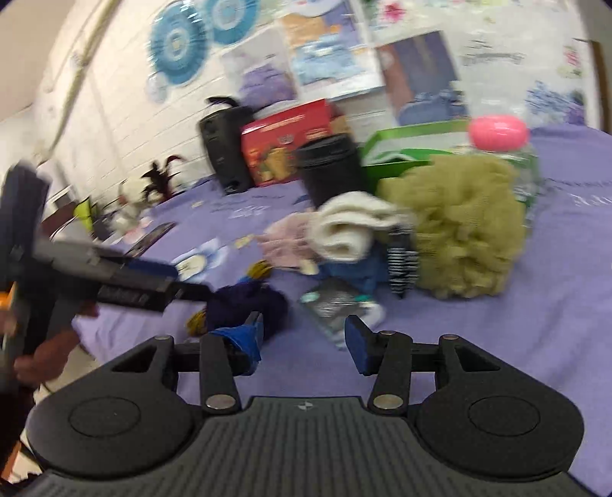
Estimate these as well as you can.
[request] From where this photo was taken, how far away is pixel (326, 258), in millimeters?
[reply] Approx. 192mm
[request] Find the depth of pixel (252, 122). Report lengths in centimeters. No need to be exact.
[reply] Approx. 69cm
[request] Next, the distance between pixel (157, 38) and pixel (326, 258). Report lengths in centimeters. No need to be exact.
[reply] Approx. 101cm
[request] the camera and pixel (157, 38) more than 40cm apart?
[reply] Yes
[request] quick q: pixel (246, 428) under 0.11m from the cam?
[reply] Yes
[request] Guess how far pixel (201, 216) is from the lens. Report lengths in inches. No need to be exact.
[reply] Approx. 25in
